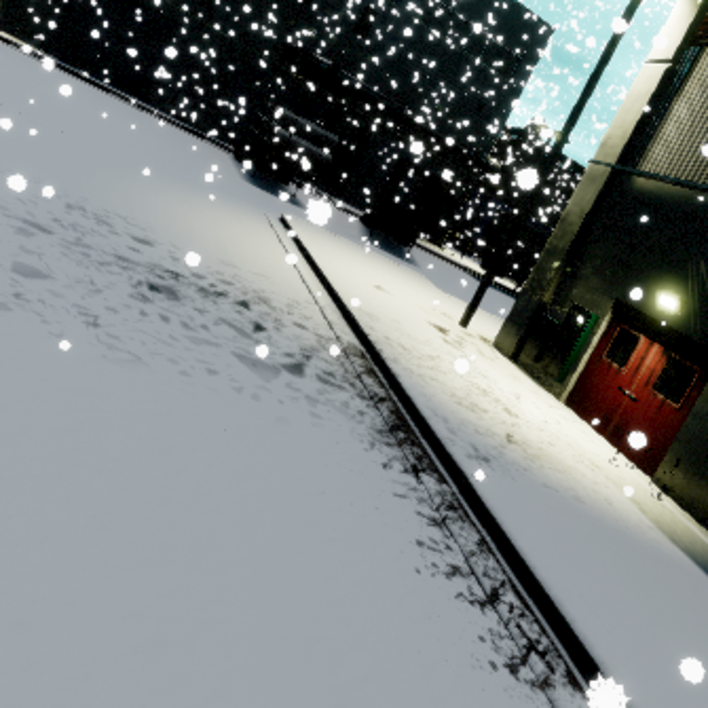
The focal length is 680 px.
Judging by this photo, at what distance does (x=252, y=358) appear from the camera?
8.33 metres

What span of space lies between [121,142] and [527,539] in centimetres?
1773

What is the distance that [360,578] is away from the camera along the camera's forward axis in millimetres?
5035

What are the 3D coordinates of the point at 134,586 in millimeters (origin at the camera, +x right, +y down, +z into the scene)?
(-1148, 1245, 4053)

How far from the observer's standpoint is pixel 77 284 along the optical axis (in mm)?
7991

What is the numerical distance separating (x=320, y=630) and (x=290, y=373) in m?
4.41

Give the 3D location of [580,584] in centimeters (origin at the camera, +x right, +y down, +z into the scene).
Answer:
(201, 201, 588)

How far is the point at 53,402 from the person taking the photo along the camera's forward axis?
216 inches

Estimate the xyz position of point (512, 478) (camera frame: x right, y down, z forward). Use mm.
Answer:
(1843, 1412, 7660)

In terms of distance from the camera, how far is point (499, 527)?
20.8 feet

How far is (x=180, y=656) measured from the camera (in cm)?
374

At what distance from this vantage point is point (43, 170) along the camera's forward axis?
486 inches

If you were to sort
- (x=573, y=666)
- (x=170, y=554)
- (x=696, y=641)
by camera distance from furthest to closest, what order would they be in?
(x=696, y=641)
(x=573, y=666)
(x=170, y=554)

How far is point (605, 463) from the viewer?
1030 centimetres

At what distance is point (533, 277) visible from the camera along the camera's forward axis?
1520 cm

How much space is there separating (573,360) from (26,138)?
11688 mm

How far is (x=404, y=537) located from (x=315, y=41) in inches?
1380

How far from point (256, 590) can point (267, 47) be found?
3574 centimetres

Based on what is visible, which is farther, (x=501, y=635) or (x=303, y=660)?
(x=501, y=635)

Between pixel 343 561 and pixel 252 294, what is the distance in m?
6.57

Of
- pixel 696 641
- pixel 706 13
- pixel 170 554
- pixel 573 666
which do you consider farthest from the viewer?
pixel 706 13

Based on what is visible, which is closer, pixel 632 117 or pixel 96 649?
pixel 96 649

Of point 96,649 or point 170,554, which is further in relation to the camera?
point 170,554
